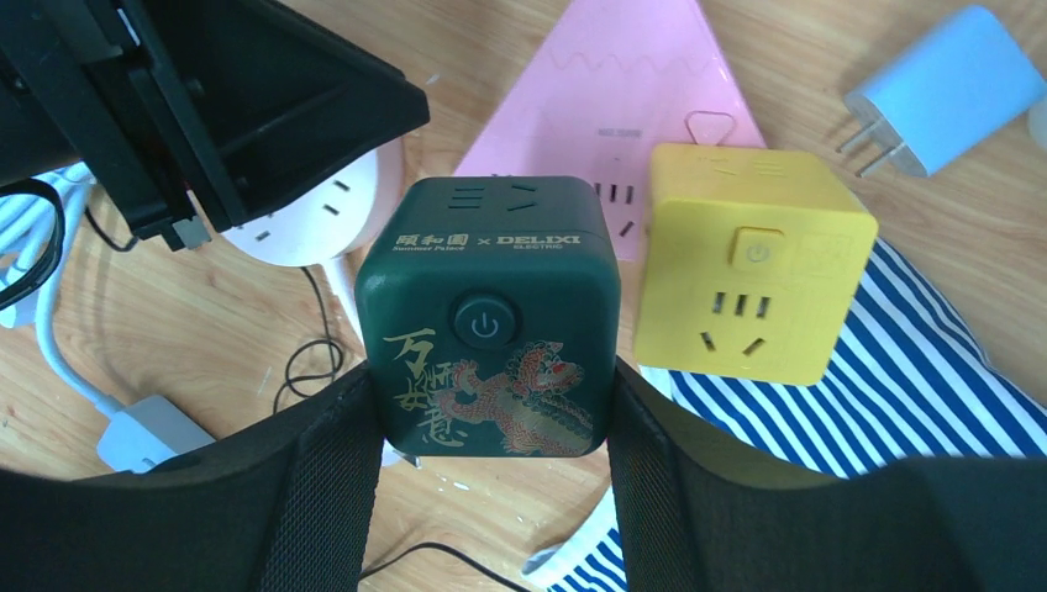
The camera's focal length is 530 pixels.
Edge to edge, the yellow cube spans 2 inches.
The depth of the yellow cube is 6 inches.
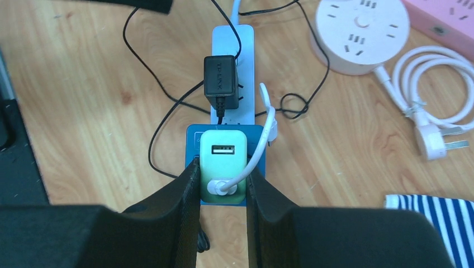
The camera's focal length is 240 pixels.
Edge to edge, the charger at (221, 79) spans 1 inch.
The depth of the power strip at (441, 18) is 10 inches.
